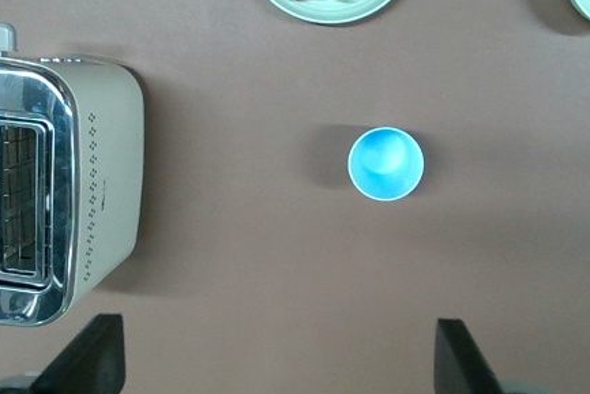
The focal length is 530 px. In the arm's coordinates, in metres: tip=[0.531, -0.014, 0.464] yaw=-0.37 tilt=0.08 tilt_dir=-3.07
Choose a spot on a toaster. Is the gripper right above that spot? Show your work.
Toaster: pixel (53, 122)
Spot straight below the gripper: (332, 151)
Gap right in the picture ≈ -0.238 m
Gap up in the picture ≈ 0.054 m
Picture right, in the arm's axes = (cos(yaw), sin(yaw)) = (cos(-0.37), sin(-0.37)) = (0.932, -0.362)
Picture up, in the arm's axes = (-sin(yaw), cos(yaw)) = (0.362, 0.932)
Move = gap right × picture right + gap up × picture up = -0.238 × (0.932, -0.362) + 0.054 × (0.362, 0.932) = (-0.202, 0.136) m
Goal = tip + move = (0.531, -0.014) + (-0.202, 0.136) = (0.329, 0.122) m
Length of the move = √((-0.202)² + 0.136²) = 0.244 m
Lined up (within 0.02 m)? 0.244 ≥ 0.02, so no
